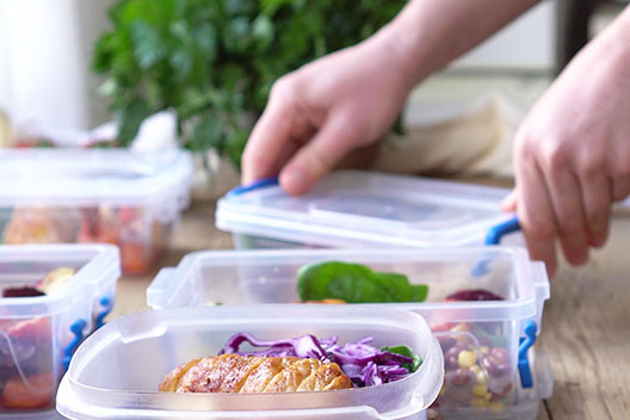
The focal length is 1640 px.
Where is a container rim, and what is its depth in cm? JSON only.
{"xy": [473, 310], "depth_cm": 74.8}
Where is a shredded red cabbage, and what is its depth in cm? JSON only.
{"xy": [333, 352], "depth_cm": 68.4}
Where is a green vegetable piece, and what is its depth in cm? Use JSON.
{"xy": [357, 284], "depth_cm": 81.0}
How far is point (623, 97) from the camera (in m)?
0.83
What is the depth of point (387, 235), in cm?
93.4
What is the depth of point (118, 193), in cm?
101.4
